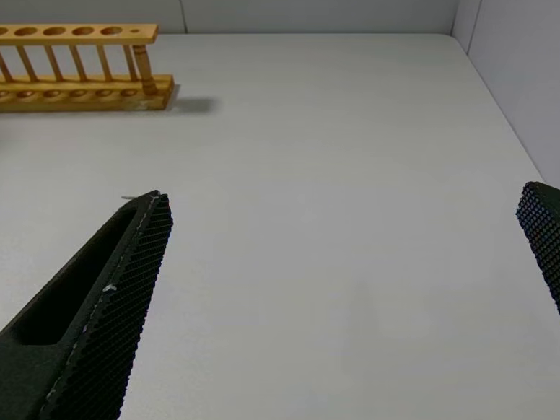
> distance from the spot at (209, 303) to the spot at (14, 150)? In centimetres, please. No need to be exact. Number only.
29
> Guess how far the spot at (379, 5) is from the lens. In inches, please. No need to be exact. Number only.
29
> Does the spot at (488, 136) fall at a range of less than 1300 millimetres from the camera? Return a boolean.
True
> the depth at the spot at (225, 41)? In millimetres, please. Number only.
753
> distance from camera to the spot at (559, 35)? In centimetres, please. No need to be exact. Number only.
46
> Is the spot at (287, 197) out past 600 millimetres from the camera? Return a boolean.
False
